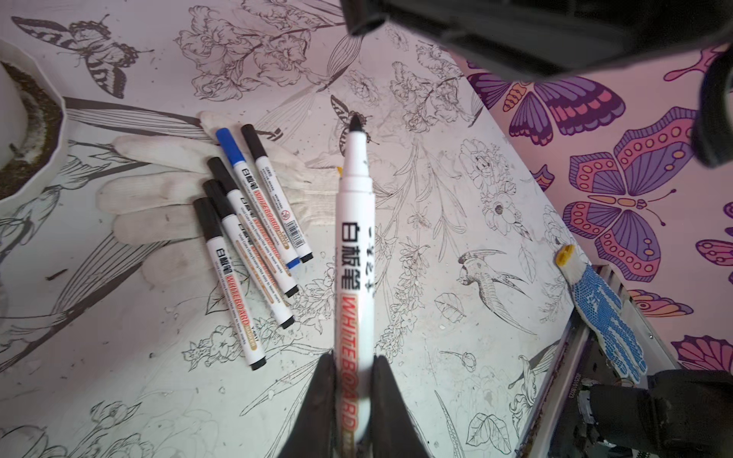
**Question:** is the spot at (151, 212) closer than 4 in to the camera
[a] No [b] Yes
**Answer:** a

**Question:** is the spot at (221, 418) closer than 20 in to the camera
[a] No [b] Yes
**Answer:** b

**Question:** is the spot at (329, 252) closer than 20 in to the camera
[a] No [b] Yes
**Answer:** b

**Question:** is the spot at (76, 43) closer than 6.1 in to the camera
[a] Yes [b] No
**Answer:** b

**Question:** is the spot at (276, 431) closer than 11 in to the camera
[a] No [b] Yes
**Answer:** b

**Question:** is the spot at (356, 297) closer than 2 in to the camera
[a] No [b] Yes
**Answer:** a

